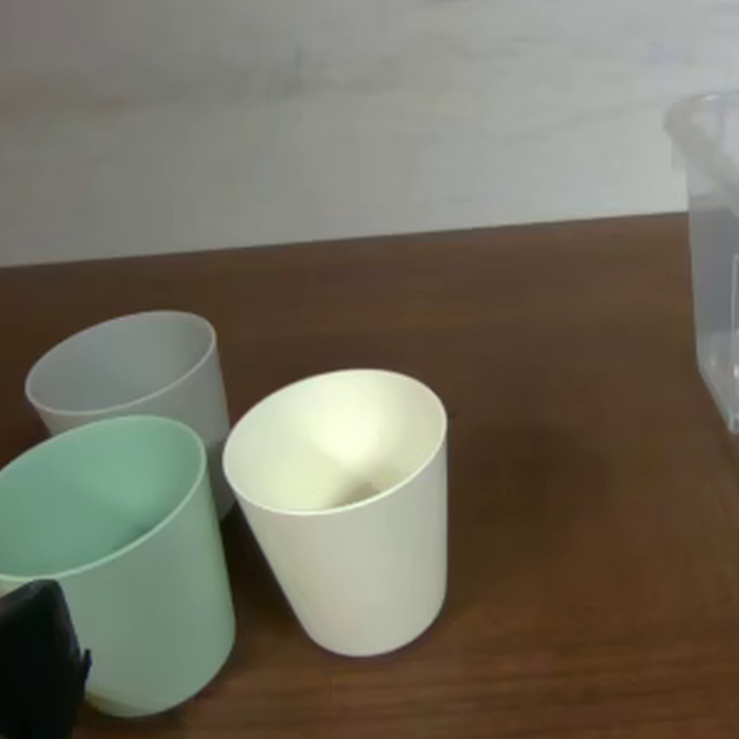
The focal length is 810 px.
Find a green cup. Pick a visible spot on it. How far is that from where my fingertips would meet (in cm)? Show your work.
Where the fingertips would meet: pixel (467, 622), depth ≈ 9.5 cm
Green cup: pixel (91, 518), depth ≈ 30.1 cm
Forward = object depth - fingertip depth = 30.1 - 9.5 = 20.6 cm
Right of the fingertips ≈ -14.3 cm
Down from the fingertips ≈ 3.5 cm
Straight-line distance = sqrt(forward^2 + right^2 + down^2) = sqrt(20.6^2 + (-14.3)^2 + 3.5^2) = 25.3 cm
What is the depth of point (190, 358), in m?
0.368
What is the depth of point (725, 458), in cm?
37.4
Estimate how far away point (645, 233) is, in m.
0.594
